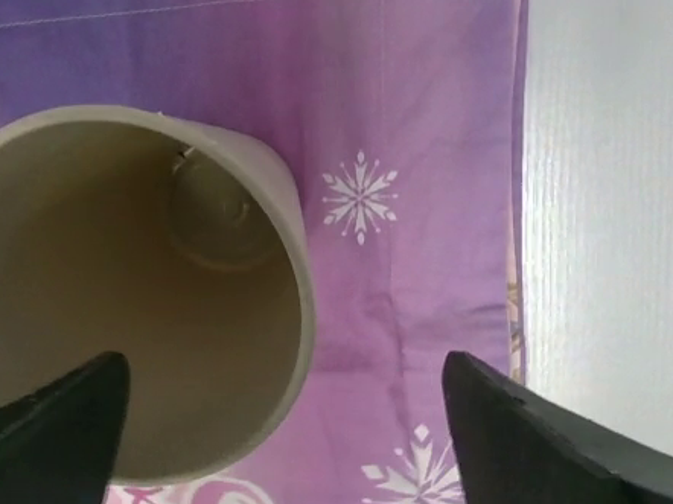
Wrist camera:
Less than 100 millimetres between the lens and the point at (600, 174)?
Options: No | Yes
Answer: No
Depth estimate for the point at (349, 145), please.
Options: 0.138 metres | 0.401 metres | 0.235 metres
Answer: 0.235 metres
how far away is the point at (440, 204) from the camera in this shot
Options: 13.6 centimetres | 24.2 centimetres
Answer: 24.2 centimetres
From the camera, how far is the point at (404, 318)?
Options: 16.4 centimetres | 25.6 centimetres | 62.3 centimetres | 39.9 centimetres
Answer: 25.6 centimetres
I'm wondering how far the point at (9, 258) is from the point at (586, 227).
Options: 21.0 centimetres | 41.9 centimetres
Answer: 21.0 centimetres
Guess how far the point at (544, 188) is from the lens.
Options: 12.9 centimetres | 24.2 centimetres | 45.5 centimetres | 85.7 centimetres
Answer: 24.2 centimetres
